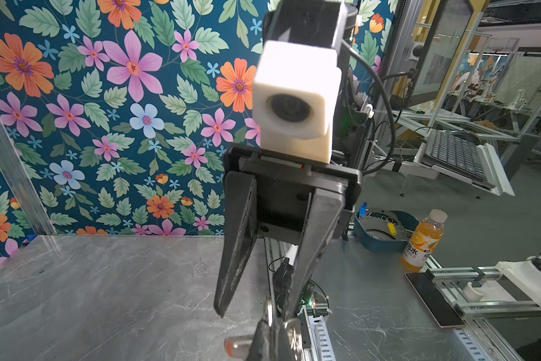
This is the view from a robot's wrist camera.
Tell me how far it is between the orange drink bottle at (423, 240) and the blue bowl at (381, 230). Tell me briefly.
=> ~0.172 metres
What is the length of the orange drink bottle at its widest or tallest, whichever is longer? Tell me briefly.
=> It's 0.203 metres long.
